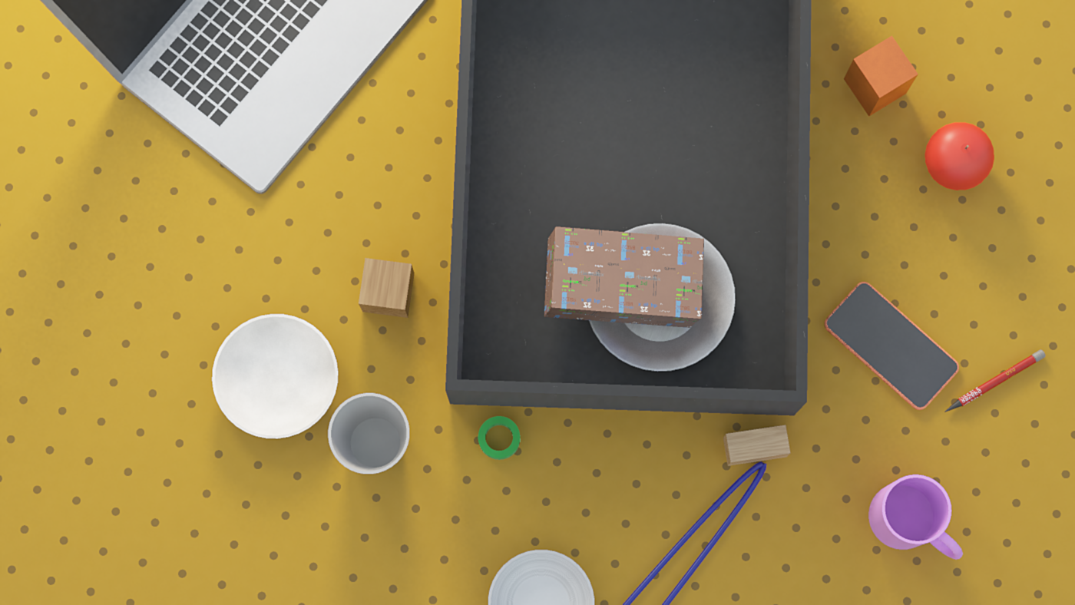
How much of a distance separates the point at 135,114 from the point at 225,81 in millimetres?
115

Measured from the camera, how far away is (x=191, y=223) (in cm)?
245.2

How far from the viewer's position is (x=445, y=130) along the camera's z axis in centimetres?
247.2

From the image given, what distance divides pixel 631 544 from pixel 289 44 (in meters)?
0.719

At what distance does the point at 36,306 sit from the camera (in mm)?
2434

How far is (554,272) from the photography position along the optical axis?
2337mm

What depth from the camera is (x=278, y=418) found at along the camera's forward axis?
2.402 meters

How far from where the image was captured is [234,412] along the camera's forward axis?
2.389m

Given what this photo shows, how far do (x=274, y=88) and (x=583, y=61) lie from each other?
0.371 m

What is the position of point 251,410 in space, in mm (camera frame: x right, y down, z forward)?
(-331, 125, 2403)

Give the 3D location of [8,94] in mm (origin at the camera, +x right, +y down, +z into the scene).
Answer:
(-633, -249, 2481)

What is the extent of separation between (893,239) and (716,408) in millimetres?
301

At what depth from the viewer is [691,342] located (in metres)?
2.411

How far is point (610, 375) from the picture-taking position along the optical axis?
7.924 ft
